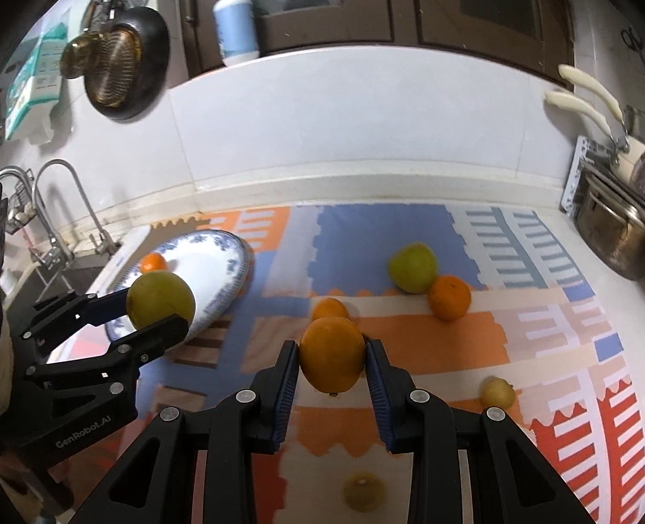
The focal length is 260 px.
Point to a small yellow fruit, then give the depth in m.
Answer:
[498, 392], 0.136 m

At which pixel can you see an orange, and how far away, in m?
(448, 297), 0.200 m

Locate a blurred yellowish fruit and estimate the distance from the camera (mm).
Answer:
(363,492), 103 mm

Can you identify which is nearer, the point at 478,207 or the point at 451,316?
the point at 451,316

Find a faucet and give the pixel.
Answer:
(82,192)

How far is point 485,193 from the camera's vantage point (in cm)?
36.7

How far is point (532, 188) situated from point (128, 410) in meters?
0.57

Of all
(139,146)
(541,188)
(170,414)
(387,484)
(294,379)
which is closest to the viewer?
(170,414)

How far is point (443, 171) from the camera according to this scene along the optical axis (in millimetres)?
365

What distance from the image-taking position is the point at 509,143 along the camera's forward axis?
317 mm

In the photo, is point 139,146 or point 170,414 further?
point 139,146

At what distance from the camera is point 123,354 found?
94 millimetres

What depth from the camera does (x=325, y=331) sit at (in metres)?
0.11

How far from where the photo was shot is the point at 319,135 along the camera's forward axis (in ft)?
1.19

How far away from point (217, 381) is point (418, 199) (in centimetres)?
36.5

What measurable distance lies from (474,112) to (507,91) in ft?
0.25

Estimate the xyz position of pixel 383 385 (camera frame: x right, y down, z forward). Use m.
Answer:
(0.020, 0.041, 0.078)

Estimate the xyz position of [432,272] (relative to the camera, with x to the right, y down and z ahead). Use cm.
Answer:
(9.9, 0.9, 22.1)

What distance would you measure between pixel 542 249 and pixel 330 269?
0.981 feet

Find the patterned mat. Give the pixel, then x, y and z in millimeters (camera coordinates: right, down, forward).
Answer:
(412, 223), at (121, -53, 337)

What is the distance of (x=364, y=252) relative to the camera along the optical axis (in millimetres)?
301

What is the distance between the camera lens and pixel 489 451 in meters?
0.04
